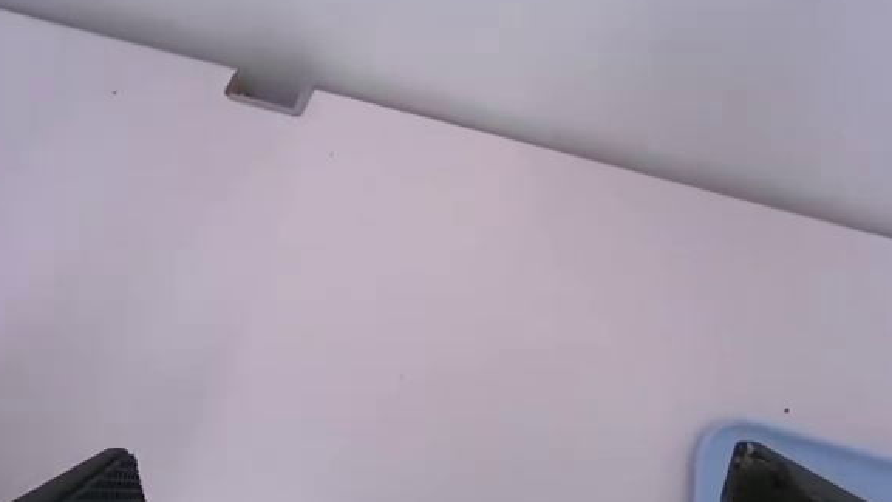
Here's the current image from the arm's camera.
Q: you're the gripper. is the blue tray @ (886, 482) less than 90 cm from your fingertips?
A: yes
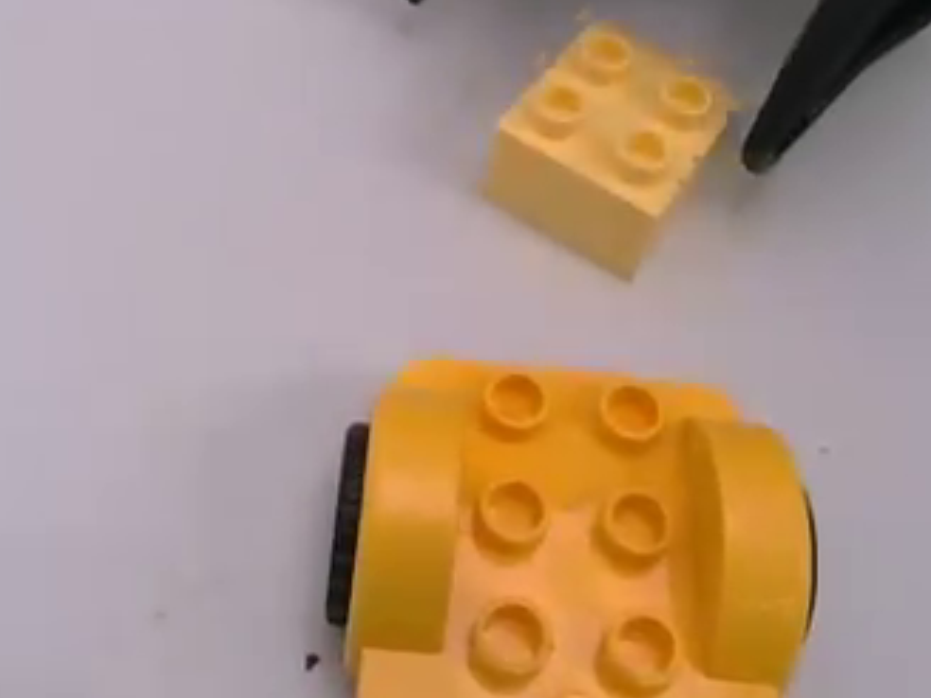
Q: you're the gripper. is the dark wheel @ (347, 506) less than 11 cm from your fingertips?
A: yes
